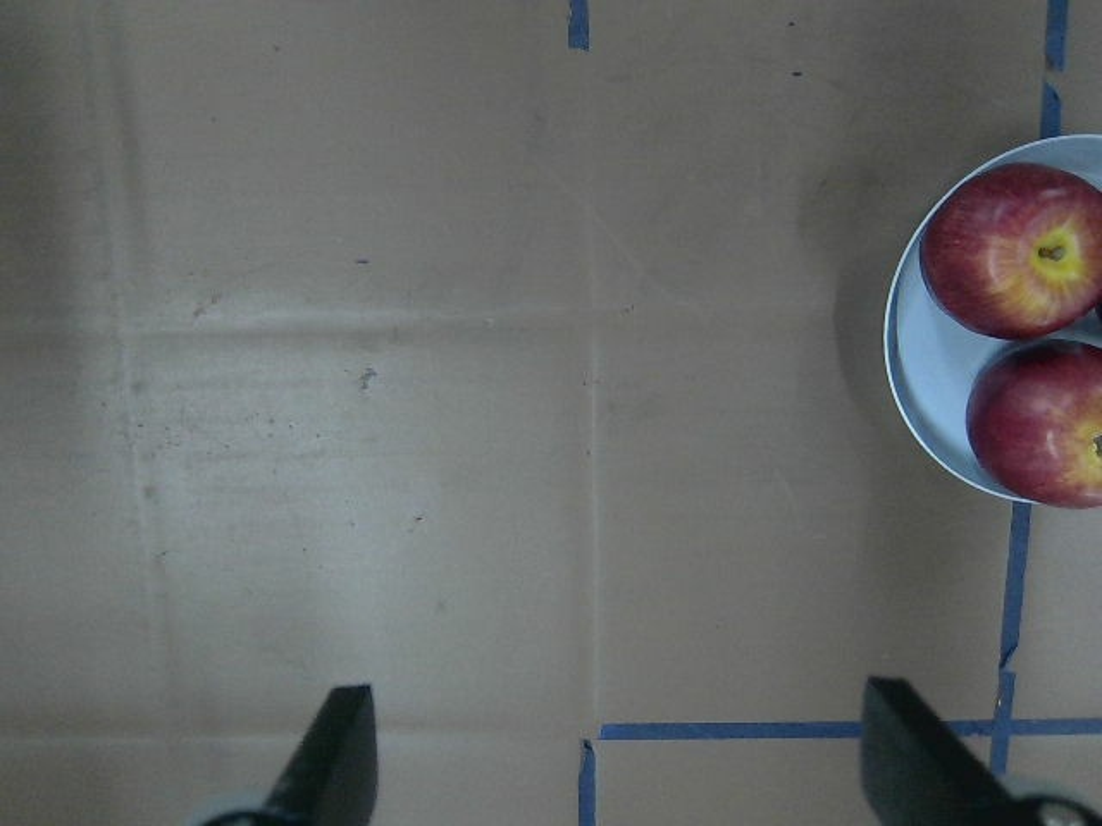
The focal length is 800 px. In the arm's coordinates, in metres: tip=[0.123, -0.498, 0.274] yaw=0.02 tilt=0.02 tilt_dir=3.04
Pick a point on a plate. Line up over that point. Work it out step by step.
Plate: at (935, 357)
Where the gripper would land: (589, 472)
Offset right in the picture: about 0.176 m
Offset up in the picture: about 0.058 m
Picture right, in the arm's axes = (cos(yaw), sin(yaw)) = (cos(0.02), sin(0.02)) = (1.000, 0.020)
Picture up, in the arm's axes = (-sin(yaw), cos(yaw)) = (-0.020, 1.000)
Move = offset right * picture right + offset up * picture up = 0.176 * (1.000, 0.020) + 0.058 * (-0.020, 1.000) = (0.175, 0.062) m
Target = tip + move = (0.123, -0.498) + (0.175, 0.062) = (0.298, -0.436) m
Distance to move = sqrt(0.175^2 + 0.062^2) = 0.186 m
Lined up to begin with (within 0.02 m)? 0.186 >= 0.02, so no
